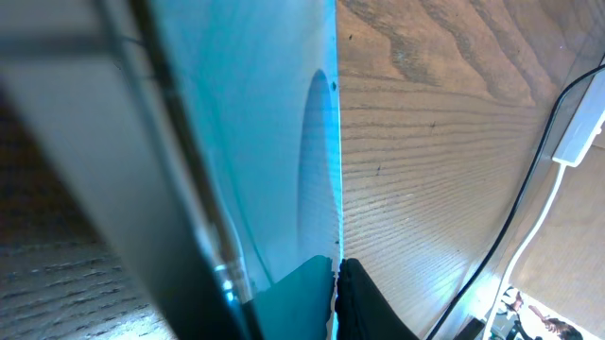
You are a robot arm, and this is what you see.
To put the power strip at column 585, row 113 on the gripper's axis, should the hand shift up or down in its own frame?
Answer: Down
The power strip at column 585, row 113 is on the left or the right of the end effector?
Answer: Right
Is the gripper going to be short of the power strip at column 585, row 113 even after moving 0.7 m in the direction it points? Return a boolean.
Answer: False
